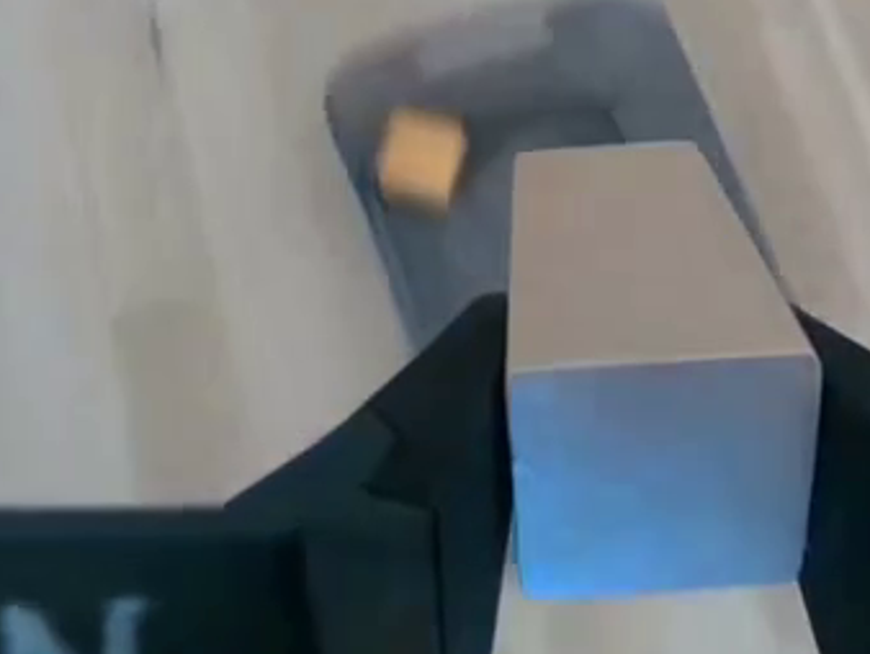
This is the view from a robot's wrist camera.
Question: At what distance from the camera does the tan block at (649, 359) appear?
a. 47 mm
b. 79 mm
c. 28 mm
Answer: b. 79 mm

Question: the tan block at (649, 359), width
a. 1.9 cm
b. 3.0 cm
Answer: b. 3.0 cm

